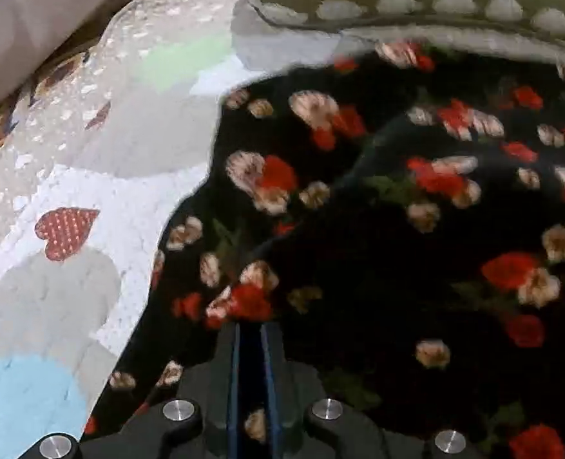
Is the point at (47, 192) more in the foreground than the point at (189, 307)? No
In this picture, how far from the camera is the point at (517, 42) in centimeters? Digits only. 29.5
Which lies at the greater depth: the point at (12, 216) or the point at (217, 436)? point at (12, 216)
